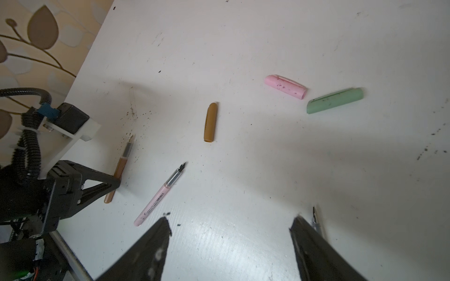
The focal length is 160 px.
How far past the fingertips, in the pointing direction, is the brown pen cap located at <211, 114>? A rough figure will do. 17 centimeters
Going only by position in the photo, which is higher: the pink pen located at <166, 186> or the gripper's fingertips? the pink pen located at <166, 186>
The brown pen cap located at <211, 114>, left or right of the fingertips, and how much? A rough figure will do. 3 centimeters to the left
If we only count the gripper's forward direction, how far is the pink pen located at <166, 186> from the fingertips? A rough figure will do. 12 centimeters
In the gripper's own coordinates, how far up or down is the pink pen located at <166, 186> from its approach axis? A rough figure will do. 9 centimeters down
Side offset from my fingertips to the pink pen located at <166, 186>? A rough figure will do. 10 centimeters to the left
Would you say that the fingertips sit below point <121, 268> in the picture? no
